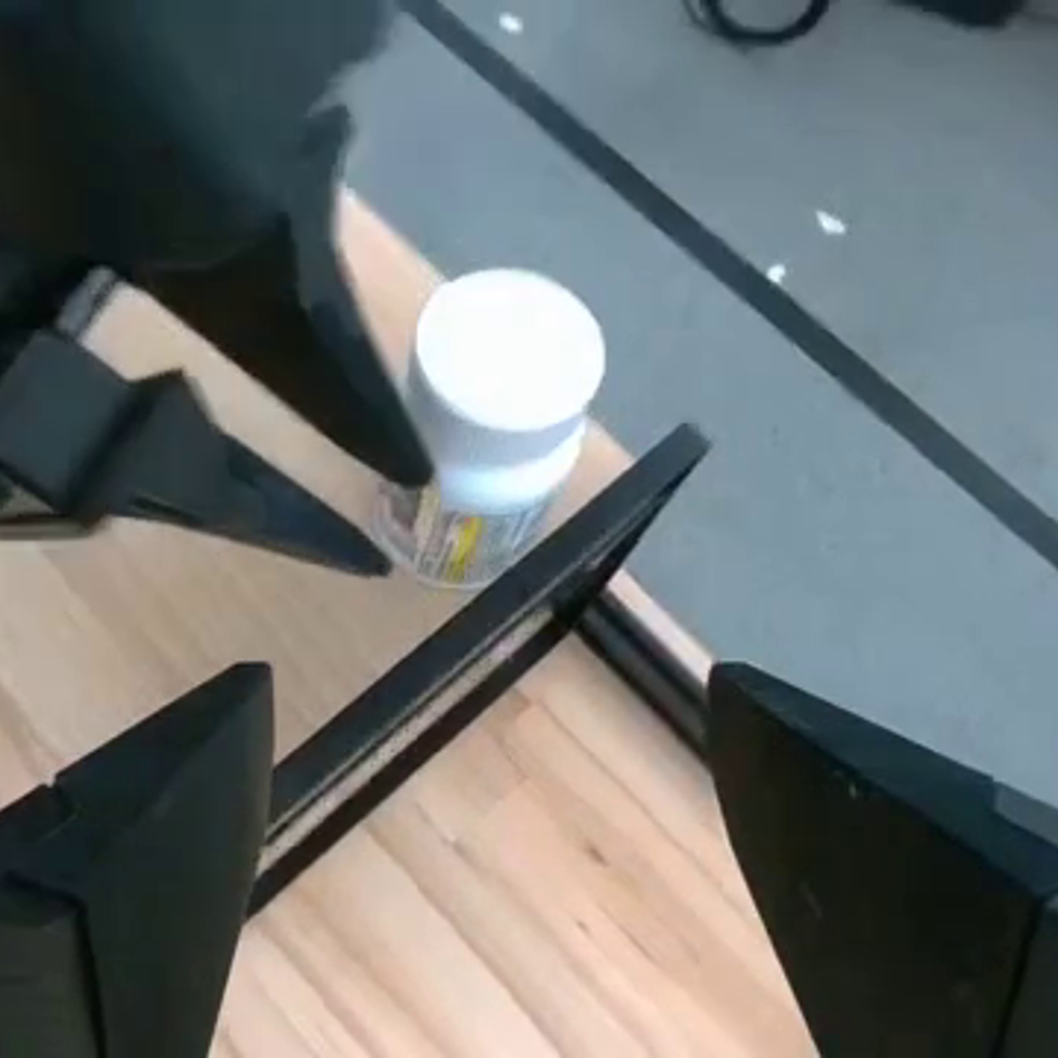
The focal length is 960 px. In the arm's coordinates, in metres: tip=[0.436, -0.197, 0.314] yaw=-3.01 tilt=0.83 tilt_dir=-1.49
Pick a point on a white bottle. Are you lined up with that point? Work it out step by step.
White bottle: pixel (506, 371)
Going straight down, the gripper lands at: (389, 927)
Error right in the picture ≈ 0.015 m
Error up in the picture ≈ 0.098 m
Picture right, in the arm's axes = (cos(yaw), sin(yaw)) = (cos(-3.01), sin(-3.01)) = (-0.991, -0.131)
Picture up, in the arm's axes = (-sin(yaw), cos(yaw)) = (0.131, -0.991)
Move = error right * picture right + error up * picture up = 0.015 * (-0.991, -0.131) + 0.098 * (0.131, -0.991) = (-0.002, -0.099) m
Target = tip + move = (0.436, -0.197) + (-0.002, -0.099) = (0.434, -0.296) m
Distance to move = sqrt((-0.002)^2 + (-0.099)^2) = 0.099 m
Lined up (within 0.02 m)? 0.099 >= 0.02, so no
